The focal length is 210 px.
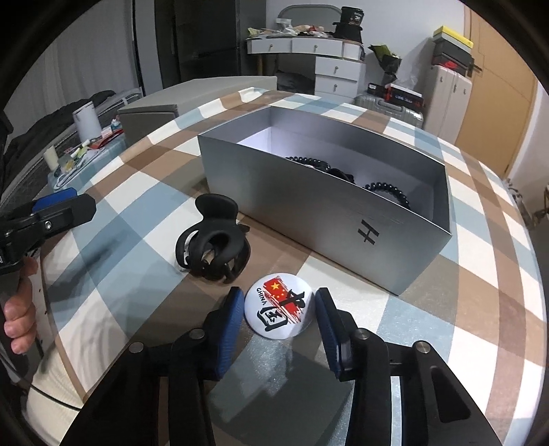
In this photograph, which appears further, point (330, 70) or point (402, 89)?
point (330, 70)

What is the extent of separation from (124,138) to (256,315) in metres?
0.86

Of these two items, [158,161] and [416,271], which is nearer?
[416,271]

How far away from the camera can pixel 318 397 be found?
8.8 cm

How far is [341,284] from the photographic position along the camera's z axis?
134mm

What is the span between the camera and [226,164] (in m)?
0.14

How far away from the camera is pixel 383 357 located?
0.06m

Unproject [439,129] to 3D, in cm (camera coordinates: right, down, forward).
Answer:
(112.1, -77.1, 103.0)

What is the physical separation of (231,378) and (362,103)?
4.797 feet

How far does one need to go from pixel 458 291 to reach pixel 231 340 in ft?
0.57

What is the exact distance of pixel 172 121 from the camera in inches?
12.33

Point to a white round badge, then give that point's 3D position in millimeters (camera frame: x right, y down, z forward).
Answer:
(279, 310), at (-1, 42, 116)

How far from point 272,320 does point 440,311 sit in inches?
4.82

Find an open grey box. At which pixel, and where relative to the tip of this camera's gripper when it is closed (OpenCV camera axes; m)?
(309,213), offset (0.017, -0.052, -0.001)

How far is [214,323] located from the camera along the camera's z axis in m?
0.08

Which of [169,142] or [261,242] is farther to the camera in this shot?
[169,142]

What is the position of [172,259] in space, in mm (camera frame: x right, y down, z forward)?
(-81, 16, 145)

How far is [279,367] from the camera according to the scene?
10.0 cm

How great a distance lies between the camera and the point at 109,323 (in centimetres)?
10.6
